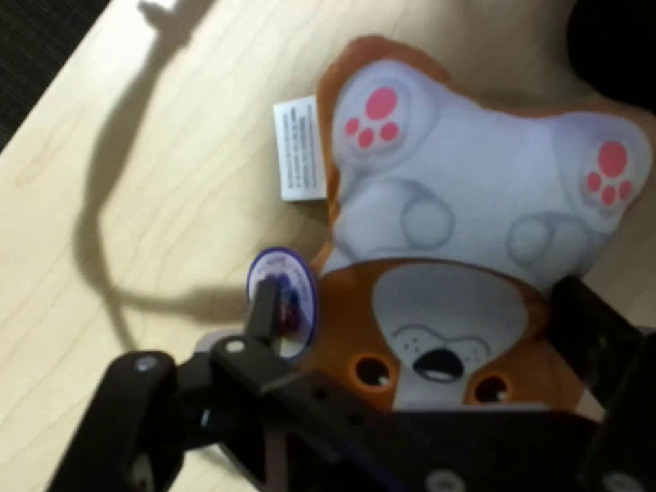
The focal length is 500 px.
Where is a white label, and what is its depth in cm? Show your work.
Position in the image: (301, 176)
Edge pixels: (295, 100), (304, 199)
Size in the image = sqrt((304 - 295)**2 + (199 - 100)**2) = 99 px
True size ~ 3.3 cm
Distance = focal length * true size / size in the image = 500 * 3.3 / 99 = 16.7 cm
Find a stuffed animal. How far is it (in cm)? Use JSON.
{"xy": [483, 192], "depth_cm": 13.1}
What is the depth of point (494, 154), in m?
0.131
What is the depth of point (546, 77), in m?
0.183
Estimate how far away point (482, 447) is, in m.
0.087
